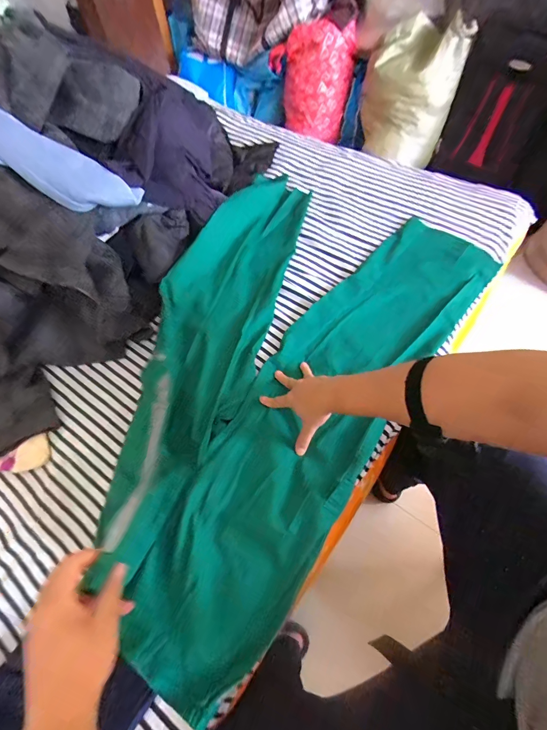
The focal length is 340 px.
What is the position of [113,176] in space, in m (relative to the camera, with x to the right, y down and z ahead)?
(-0.291, -0.336, 0.660)

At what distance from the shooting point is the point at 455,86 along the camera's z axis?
137.4 cm

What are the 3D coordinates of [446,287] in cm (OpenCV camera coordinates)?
(36.2, -15.6, 71.9)

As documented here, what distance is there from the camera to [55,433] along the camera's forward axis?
628 mm

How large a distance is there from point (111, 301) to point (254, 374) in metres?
0.30

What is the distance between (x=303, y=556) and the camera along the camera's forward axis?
475 mm

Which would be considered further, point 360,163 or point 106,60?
point 360,163

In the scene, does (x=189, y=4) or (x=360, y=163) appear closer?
(x=360, y=163)

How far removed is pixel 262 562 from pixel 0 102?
2.872 feet

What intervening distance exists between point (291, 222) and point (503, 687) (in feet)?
2.87

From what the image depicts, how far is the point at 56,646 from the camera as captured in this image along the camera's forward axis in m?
0.27

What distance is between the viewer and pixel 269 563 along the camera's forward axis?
0.48m

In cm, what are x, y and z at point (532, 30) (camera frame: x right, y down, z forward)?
(78.9, -100.5, 112.7)

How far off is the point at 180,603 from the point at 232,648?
95 mm

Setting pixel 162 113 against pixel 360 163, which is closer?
pixel 162 113

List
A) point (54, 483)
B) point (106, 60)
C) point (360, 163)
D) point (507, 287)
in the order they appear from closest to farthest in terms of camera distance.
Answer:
point (54, 483)
point (106, 60)
point (360, 163)
point (507, 287)

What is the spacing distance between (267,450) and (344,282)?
0.41 metres

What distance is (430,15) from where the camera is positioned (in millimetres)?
1380

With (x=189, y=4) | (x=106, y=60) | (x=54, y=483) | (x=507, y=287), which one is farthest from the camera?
(x=189, y=4)

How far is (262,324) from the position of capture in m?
0.71

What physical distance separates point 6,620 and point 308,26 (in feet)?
6.26

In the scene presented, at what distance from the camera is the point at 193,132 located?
82.8 cm

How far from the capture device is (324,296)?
0.73 metres
